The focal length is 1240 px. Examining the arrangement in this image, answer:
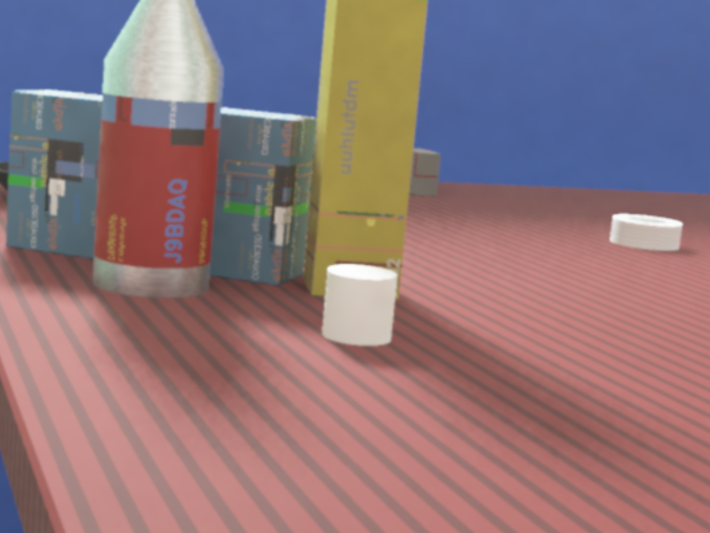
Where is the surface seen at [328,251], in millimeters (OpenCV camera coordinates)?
(-14, -8, 660)

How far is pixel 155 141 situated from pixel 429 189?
58.3 cm

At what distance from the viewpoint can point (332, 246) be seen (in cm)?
66.0

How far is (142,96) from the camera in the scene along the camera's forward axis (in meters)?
0.61

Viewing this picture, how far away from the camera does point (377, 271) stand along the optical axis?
1.904ft

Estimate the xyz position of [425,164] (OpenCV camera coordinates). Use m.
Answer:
(0.065, -0.095, 1.162)

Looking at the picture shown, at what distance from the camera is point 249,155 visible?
2.214 feet

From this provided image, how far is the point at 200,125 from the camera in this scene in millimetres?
619

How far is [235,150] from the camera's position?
26.64 inches

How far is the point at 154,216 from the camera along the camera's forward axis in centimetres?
61.7

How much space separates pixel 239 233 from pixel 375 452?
0.29 m

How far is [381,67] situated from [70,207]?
0.658 ft

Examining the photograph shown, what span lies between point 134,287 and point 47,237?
0.386ft

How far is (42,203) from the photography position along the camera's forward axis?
0.71 meters

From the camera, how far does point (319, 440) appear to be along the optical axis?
0.42 metres

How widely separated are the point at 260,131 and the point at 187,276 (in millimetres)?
94

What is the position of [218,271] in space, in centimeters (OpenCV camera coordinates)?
(-7.6, 0.3, 69.0)
